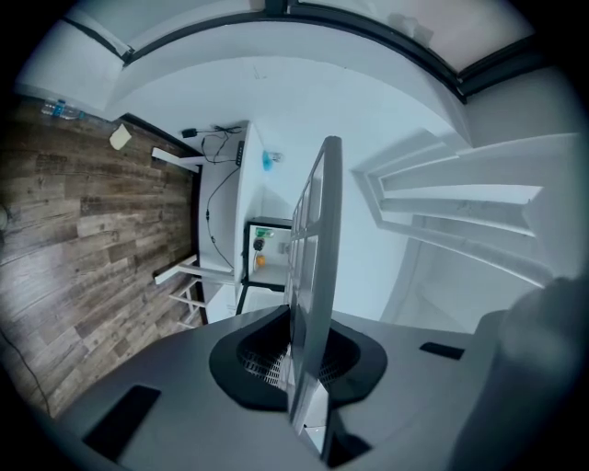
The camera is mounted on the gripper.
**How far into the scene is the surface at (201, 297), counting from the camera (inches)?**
56 inches

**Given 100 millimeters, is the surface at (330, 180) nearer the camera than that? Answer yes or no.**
yes

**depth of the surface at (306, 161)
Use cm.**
118 centimeters

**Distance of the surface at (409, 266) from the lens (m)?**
1.54 meters

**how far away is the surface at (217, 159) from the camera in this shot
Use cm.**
86 centimeters

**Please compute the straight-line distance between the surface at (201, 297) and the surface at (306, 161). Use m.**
1.91 meters

